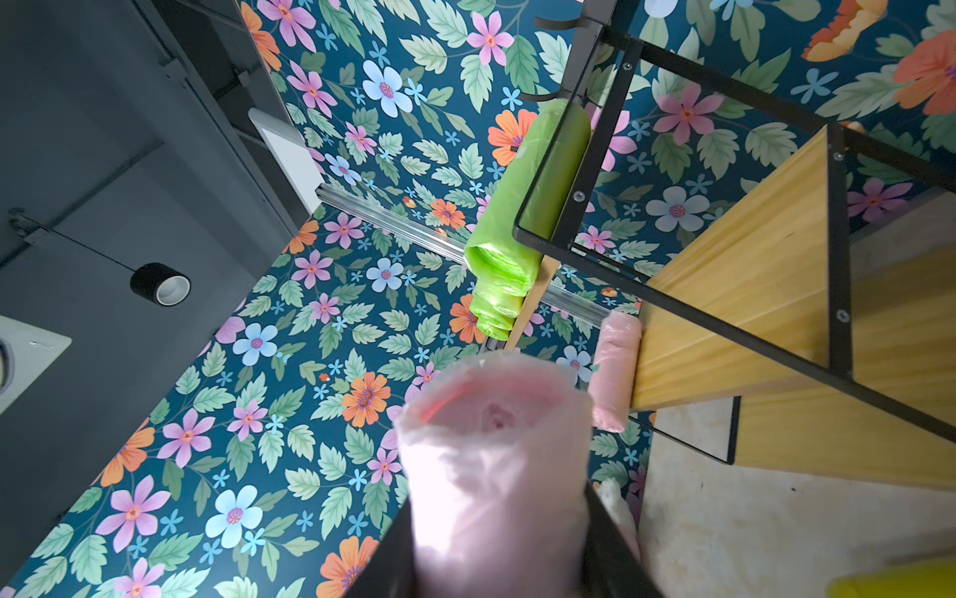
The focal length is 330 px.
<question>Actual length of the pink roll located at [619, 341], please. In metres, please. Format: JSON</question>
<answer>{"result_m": 0.148}</answer>
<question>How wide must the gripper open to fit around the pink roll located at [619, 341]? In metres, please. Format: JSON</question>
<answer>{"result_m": 0.051}</answer>
